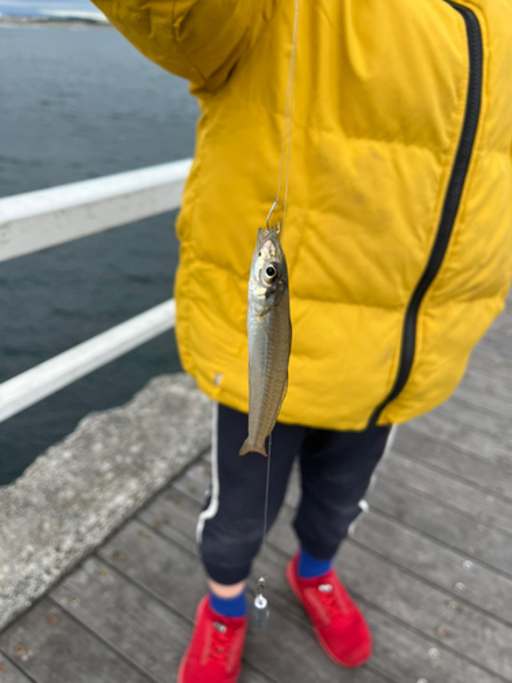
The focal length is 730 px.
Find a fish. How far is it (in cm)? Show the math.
Position in the image: (268, 338)
Edges: (262, 452), (271, 228)
Span in pixels = sqrt((271 - 262)^2 + (452 - 228)^2) = 224 px
Actual span: about 16.9 cm
Depth = focal length * actual span / span in pixels = 730 * 16.9 / 224 = 55.1 cm
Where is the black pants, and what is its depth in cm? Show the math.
Position in the image: (247, 482)
Edges: (198, 530), (387, 440)
Span in pixels = sqrt((387 - 198)^2 + (530 - 440)^2) = 209 px
Actual span: about 24.9 cm
Depth = focal length * actual span / span in pixels = 730 * 24.9 / 209 = 87.0 cm
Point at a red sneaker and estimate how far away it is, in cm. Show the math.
Position in the image: (332, 616)
Edges: (294, 558), (363, 661)
Span in pixels = sqrt((363 - 294)^2 + (661 - 558)^2) = 124 px
Actual span: about 17.0 cm
Depth = focal length * actual span / span in pixels = 730 * 17.0 / 124 = 100.1 cm
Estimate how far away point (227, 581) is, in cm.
90.5
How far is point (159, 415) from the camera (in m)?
1.30
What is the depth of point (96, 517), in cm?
110.0
